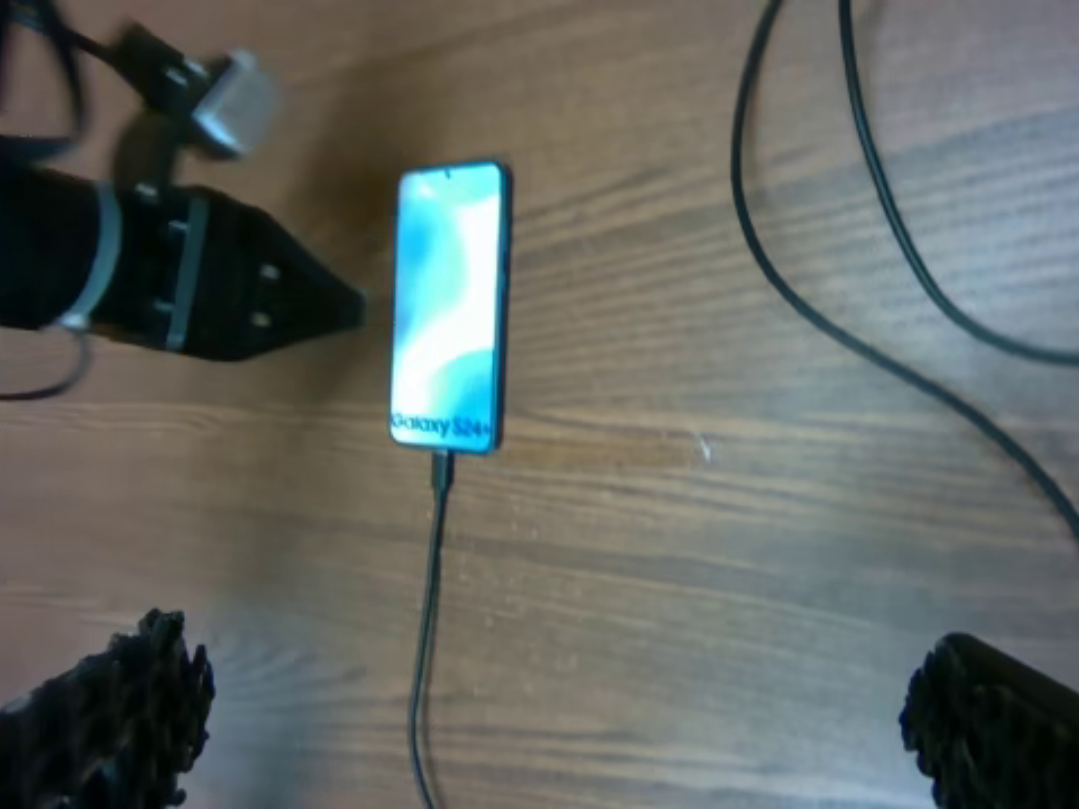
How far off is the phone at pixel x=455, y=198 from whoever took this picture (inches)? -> 15.9 inches
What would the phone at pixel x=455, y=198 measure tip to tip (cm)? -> 15.7 centimeters
